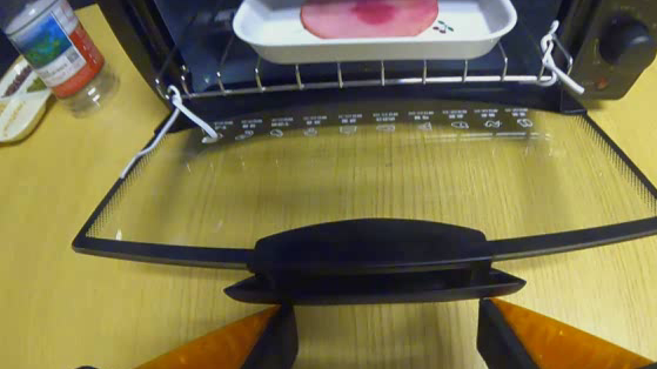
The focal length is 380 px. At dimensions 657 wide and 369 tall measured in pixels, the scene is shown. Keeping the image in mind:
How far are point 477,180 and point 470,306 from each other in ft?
0.294

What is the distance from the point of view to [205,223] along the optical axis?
0.238 metres

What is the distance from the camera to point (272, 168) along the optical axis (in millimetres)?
252

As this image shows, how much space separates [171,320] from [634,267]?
281mm

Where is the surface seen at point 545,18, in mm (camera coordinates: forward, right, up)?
(188, 131, 117)

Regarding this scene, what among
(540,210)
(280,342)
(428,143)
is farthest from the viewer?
(428,143)

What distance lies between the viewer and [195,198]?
24.9 cm

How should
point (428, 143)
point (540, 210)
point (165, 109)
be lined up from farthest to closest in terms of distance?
1. point (165, 109)
2. point (428, 143)
3. point (540, 210)

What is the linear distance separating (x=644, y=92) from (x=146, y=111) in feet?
1.434

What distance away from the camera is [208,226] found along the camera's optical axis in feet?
0.775

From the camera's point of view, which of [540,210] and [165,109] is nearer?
[540,210]

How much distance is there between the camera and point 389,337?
0.186 meters

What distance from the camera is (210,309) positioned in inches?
8.17

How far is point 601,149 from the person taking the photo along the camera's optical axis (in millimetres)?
220

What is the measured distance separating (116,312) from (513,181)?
0.899 ft

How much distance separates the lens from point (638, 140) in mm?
219

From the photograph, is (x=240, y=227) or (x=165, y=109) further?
(x=165, y=109)

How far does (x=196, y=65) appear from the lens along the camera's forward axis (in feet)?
0.794

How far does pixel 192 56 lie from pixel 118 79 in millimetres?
149

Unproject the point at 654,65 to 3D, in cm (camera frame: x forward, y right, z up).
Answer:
(25.6, 31.1, 12.8)

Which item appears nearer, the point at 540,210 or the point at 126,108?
the point at 540,210

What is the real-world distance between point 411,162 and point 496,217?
0.067 m

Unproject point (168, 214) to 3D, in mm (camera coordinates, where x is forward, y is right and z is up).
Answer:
(244, -108, -24)
